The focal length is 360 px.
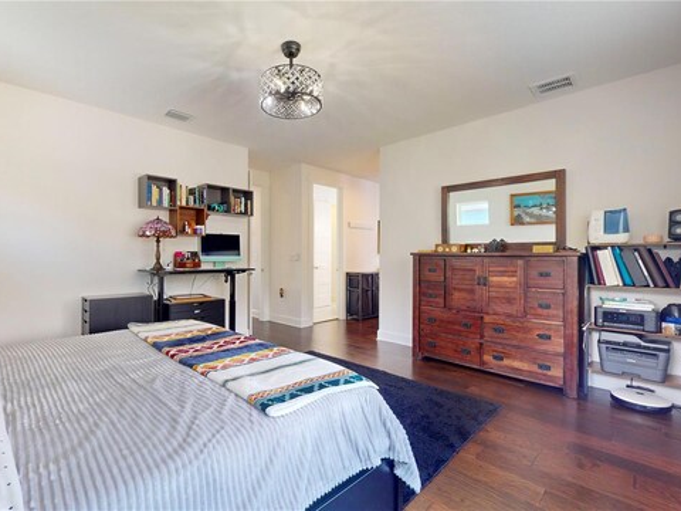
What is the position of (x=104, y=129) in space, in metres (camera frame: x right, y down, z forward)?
(-2.30, -1.22, 3.26)

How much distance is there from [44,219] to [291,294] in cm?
337

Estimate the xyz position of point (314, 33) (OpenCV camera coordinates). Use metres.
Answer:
(-0.18, -1.38, 2.23)

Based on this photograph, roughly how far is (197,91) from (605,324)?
375cm

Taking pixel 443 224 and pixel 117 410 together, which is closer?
pixel 117 410

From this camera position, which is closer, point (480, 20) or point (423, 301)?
point (480, 20)

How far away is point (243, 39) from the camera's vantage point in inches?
88.6

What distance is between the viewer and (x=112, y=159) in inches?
131

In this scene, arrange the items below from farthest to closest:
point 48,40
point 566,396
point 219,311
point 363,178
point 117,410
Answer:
point 363,178 > point 219,311 > point 566,396 > point 48,40 > point 117,410

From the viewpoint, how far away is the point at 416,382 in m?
3.12

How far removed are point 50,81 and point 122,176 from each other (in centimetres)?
97

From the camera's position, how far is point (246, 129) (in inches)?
153

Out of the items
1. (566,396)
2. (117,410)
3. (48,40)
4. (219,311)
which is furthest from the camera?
(219,311)

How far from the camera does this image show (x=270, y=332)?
16.4 feet

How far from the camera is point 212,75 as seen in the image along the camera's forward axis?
270cm

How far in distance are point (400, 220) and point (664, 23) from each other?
102 inches

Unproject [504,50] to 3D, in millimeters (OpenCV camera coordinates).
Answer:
(1088, -1390, 2578)

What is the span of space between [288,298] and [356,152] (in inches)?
95.6

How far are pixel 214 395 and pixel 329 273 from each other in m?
5.07

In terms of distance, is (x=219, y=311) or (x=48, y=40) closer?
(x=48, y=40)

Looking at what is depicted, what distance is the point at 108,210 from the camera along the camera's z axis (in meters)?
3.31

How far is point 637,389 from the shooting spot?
9.65 ft

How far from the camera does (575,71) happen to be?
295 cm
